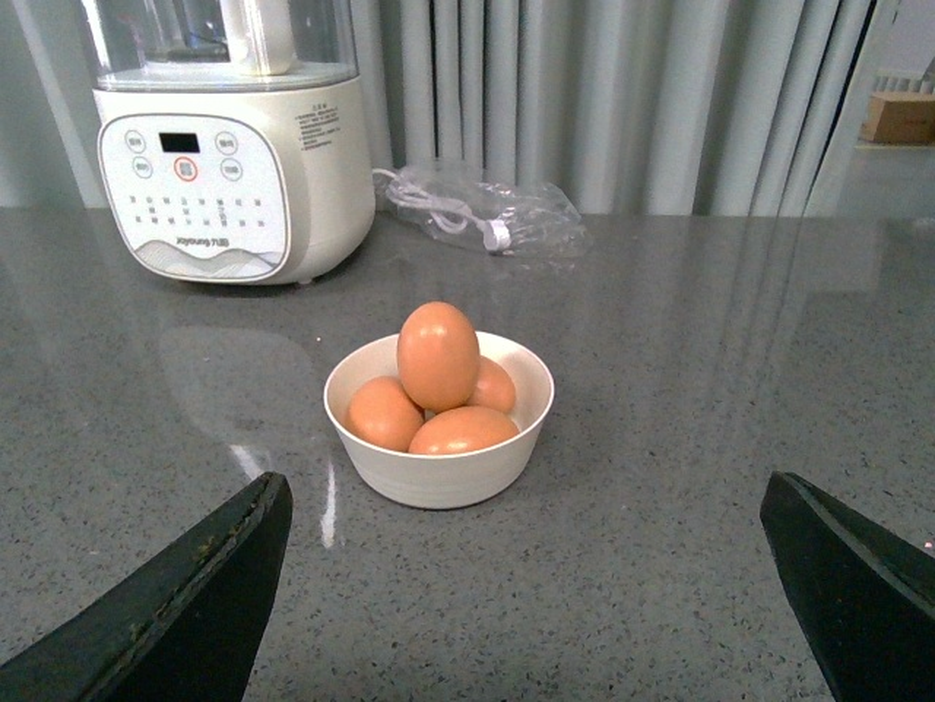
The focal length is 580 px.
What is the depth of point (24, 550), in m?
0.268
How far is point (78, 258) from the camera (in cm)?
60.7
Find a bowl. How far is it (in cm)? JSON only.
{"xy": [462, 478], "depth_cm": 26.9}
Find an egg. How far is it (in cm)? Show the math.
Pixel: (436, 347)
Edges: (439, 302), (439, 411)
Size in the image = 411 - 302 = 109 px
Physical size ≈ 5.5 cm
Depth = focal length * physical size / size in the image = 580 * 5.5 / 109 = 29.3 cm
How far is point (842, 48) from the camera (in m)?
0.598
